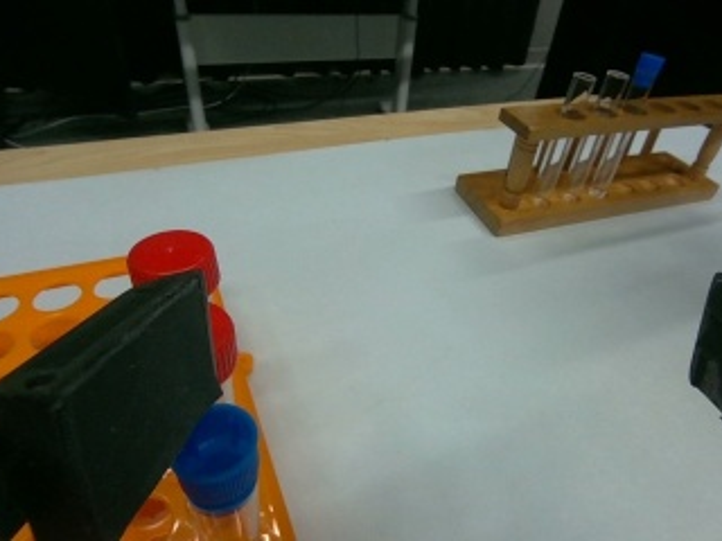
camera to the spot at x=215, y=57 distance pls
Report lengths in mm. Format: JSON
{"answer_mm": 1639}

How far is the tube caps at pixel x=172, y=258 from where the picture was taken? Report lengths in mm. Format: JSON
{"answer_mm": 127}

Checking: how far is the spot at x=447, y=499 from my camera right now? Report lengths in mm. Format: JSON
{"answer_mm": 206}

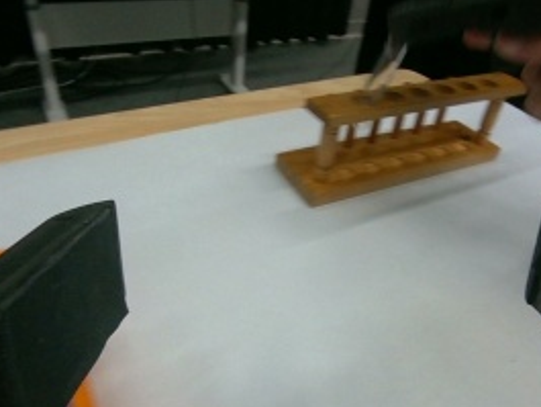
camera to the wooden rack at pixel x=403, y=144 distance pls
Report lengths in mm. Format: JSON
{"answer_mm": 450}

How far is the spot at x=60, y=95 from where the picture was taken? Report lengths in mm. Format: JSON
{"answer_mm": 1812}

Checking: how far is the spot at x=507, y=9 from my camera right now? Report lengths in mm. Format: JSON
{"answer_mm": 247}

